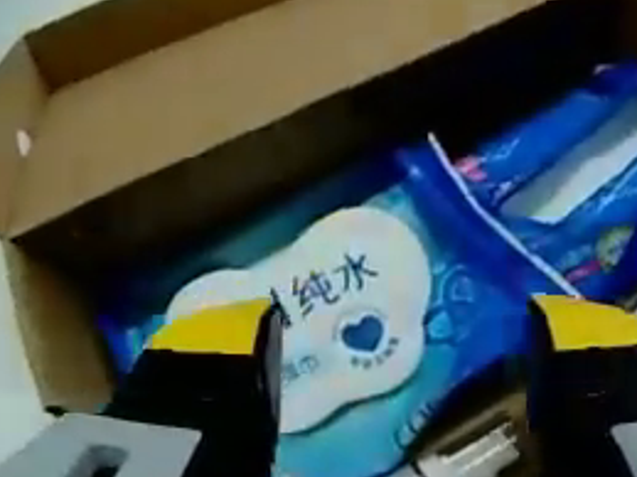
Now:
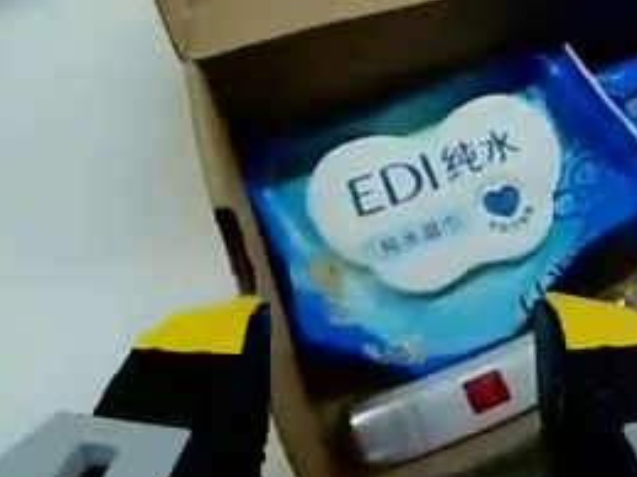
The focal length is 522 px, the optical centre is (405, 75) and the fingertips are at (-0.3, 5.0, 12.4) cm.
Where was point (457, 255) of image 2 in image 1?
[320, 396]
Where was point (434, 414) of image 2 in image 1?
out of view
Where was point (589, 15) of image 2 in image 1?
[471, 79]
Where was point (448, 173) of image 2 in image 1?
[301, 308]
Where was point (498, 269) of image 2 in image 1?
[367, 404]
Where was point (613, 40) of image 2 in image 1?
[506, 98]
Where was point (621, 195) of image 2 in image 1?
[501, 316]
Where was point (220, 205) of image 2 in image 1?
[47, 402]
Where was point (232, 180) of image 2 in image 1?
[69, 354]
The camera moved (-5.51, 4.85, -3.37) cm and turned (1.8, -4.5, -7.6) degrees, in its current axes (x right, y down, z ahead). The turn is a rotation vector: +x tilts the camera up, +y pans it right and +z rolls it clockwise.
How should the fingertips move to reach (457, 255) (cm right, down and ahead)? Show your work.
Match in image 1: (320, 396)
Lens distortion: too large to triangulate
Estimated depth: about 19.8 cm
Right of the camera: about 2.1 cm
Down from the camera: about 7.2 cm
From the fingertips = (right, down, depth) - fingertips = (2.1, 7.2, 19.8) - (-0.3, 5.0, 12.4) = (2.4, 2.2, 7.4) cm
Is that point where the fingertips would close? no
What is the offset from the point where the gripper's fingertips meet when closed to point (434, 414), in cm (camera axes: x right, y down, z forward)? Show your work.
Match in image 1: out of view, so can't triangulate
Estimated depth: about 15.6 cm
Right of the camera: about 1.0 cm
Down from the camera: about 12.0 cm
From the fingertips = (right, down, depth) - fingertips = (1.0, 12.0, 15.6) - (-0.3, 5.0, 12.4) = (1.3, 7.0, 3.2) cm
Is that point where the fingertips would close? no
